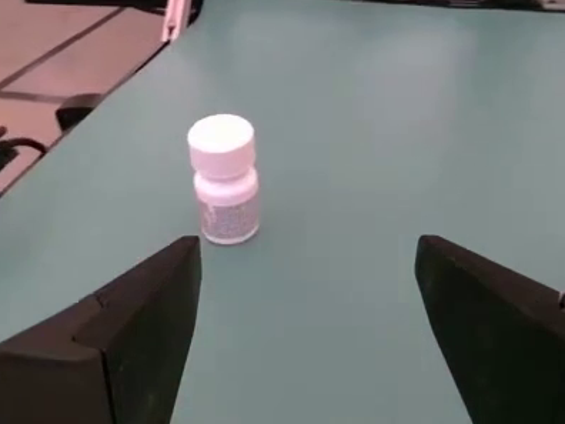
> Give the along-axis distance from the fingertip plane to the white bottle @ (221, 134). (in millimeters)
130 mm
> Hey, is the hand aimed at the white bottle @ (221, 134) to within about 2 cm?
No
